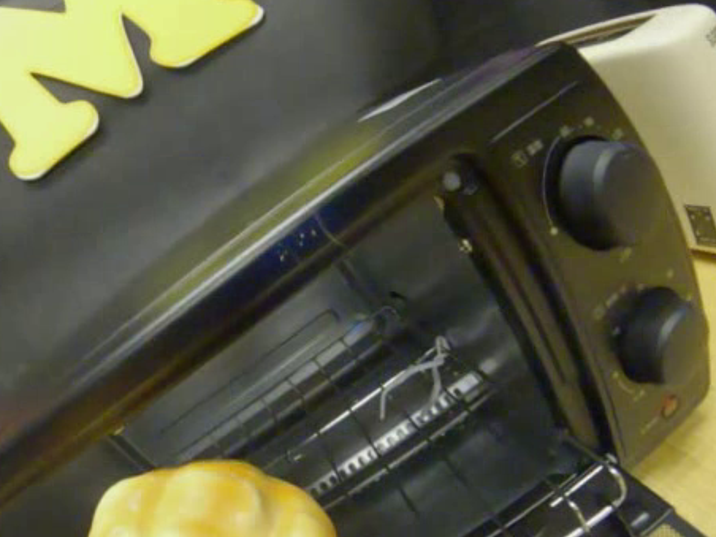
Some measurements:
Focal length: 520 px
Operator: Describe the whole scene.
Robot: A black toaster oven with two round knobs stands with its door open, showing wire racks inside. A golden-brown bread roll is in front of it at the bottom of the view. A pale appliance sits behind the oven on the right, and a yellow letter M is on the dark background at the upper left.
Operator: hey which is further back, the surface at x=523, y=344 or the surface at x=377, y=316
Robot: surface at x=377, y=316
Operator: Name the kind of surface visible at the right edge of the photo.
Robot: A light wood-coloured surface
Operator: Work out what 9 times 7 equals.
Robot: Nine times seven equals 63.
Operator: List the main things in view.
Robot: Toaster oven, bread roll, yellow letter, pale appliance
